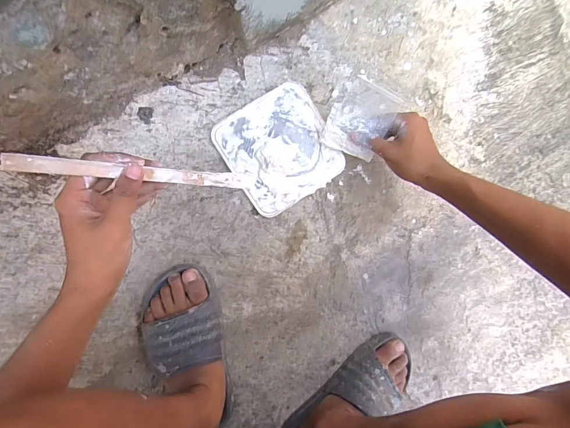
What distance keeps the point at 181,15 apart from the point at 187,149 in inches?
7.07

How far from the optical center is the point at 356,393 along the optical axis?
0.520 meters

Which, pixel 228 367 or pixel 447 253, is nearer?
pixel 228 367

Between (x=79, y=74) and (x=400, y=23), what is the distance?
1.565 ft

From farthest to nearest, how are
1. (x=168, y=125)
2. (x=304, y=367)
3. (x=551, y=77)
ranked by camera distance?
(x=551, y=77) → (x=304, y=367) → (x=168, y=125)

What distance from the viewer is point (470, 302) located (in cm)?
62.7

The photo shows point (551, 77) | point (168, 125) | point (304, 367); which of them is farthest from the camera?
point (551, 77)

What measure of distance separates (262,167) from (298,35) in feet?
0.701

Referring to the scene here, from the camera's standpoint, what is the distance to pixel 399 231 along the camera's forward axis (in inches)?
22.87

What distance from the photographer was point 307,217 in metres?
0.544

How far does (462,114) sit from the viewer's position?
60.6cm

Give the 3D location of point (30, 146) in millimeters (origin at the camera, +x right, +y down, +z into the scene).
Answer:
(-344, -91, 464)

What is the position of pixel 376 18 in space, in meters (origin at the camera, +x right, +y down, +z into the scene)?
(0.146, -0.312, 0.546)

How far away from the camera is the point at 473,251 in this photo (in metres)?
0.627

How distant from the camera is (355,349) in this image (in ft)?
1.893

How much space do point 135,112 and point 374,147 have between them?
341mm

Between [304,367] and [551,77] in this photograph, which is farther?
[551,77]

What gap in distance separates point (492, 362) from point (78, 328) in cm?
68.7

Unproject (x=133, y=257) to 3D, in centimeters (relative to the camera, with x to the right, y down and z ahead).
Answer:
(-22.2, 6.3, 50.2)

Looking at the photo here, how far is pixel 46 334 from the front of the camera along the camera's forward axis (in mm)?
289

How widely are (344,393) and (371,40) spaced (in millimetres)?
556

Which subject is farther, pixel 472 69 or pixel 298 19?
pixel 472 69

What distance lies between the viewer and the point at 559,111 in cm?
65.5
